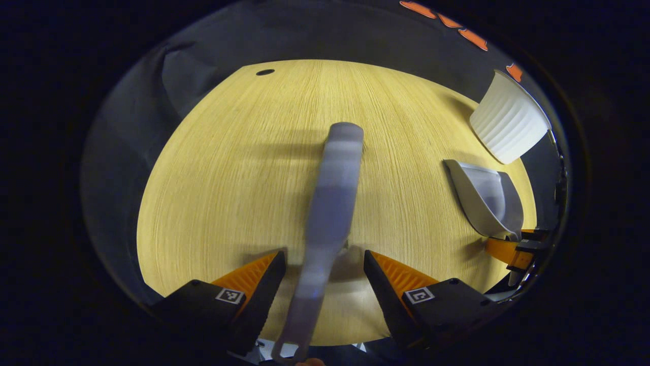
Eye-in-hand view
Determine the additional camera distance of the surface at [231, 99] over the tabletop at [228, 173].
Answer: 9.1 cm
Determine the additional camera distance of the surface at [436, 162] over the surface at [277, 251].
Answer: 6.7 cm
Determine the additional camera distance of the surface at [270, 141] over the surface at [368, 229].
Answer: 5.3 cm
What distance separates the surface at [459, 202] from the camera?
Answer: 18.8 cm
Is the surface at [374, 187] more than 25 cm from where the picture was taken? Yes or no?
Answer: no
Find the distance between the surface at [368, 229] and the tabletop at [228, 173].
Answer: 19.9 cm
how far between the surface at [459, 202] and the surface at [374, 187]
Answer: 15.4 cm
